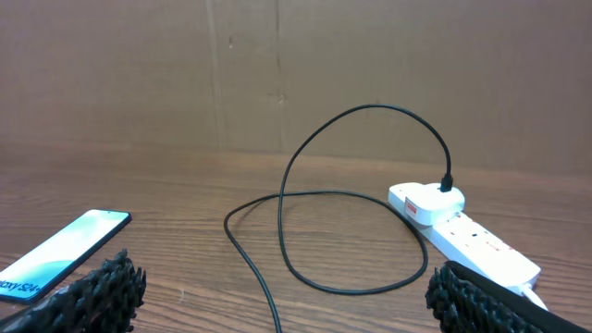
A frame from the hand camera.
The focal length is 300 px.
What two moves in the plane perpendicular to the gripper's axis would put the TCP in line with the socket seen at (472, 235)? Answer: It's 0.212 meters right and 0.153 meters down.
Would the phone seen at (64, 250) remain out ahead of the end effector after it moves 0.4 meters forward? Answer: no
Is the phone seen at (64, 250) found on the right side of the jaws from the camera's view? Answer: no
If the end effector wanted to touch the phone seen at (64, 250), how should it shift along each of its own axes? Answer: The gripper should go 0.291 meters left, 0.183 meters down and 0.223 meters forward.
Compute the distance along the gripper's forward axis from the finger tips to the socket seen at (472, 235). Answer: That'd be 0.220 meters.
